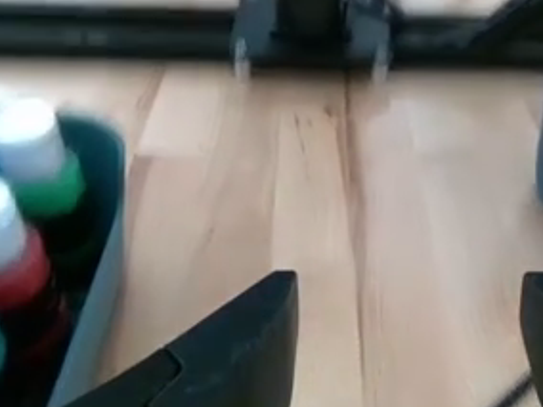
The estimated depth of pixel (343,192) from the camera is 0.383 meters.
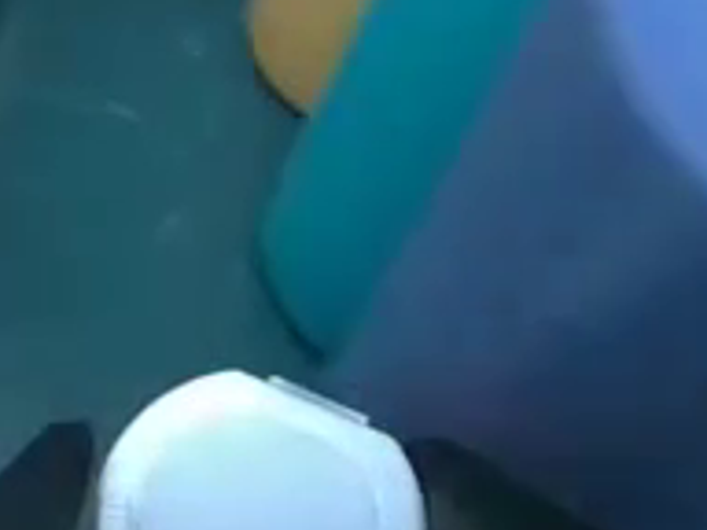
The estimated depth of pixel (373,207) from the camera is 0.177 meters.
